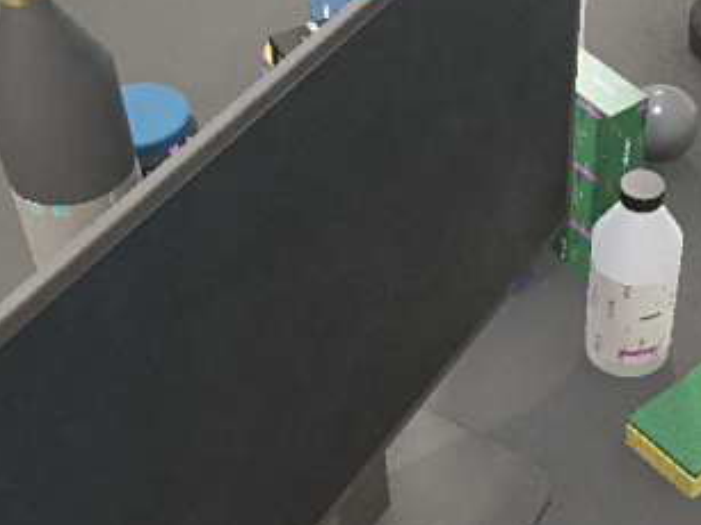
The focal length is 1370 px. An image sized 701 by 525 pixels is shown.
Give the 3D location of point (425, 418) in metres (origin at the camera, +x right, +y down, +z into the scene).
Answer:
(0.054, 0.111, 0.974)

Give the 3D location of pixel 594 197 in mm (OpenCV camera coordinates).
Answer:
(181, -48, 1006)

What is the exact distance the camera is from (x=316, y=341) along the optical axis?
2.377 ft

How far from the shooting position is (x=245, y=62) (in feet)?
4.297

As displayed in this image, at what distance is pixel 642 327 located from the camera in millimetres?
961

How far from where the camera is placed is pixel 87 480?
1.953 feet

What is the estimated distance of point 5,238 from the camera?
1.158m

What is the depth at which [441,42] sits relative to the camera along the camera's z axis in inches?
28.37

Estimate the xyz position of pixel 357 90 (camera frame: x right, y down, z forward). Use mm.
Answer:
(3, -83, 665)

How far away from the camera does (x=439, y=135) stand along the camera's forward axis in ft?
2.490

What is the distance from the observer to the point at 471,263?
2.837 ft

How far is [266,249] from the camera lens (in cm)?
64.8
